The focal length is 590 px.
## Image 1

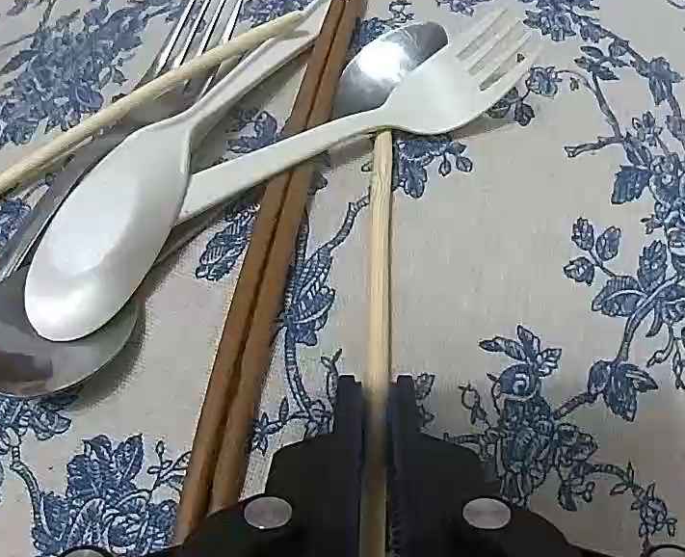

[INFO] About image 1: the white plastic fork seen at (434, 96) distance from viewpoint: 6.6in
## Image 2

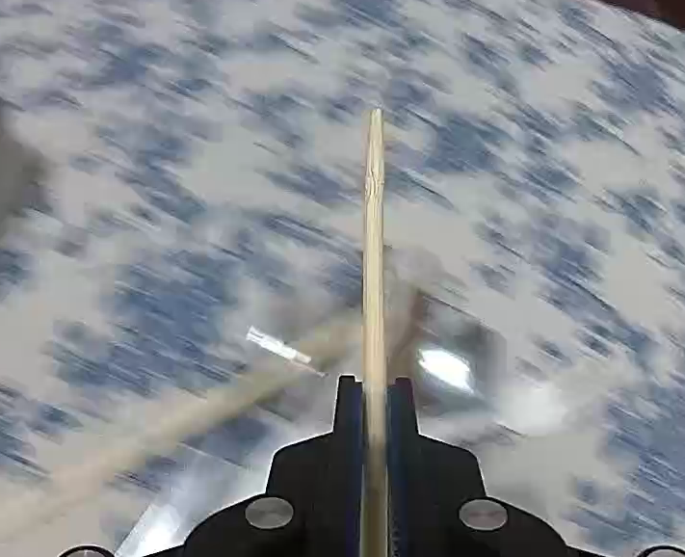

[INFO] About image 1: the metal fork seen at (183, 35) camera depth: 8.0in
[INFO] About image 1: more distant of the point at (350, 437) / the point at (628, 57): The point at (628, 57)
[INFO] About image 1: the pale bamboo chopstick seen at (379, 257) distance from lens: 5.8in
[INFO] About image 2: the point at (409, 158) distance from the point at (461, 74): 4.0in
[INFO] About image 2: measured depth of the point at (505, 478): 8.7in
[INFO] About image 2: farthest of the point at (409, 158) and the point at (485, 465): The point at (409, 158)
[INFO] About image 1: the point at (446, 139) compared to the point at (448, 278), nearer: The point at (448, 278)
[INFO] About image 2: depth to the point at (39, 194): 11.5in
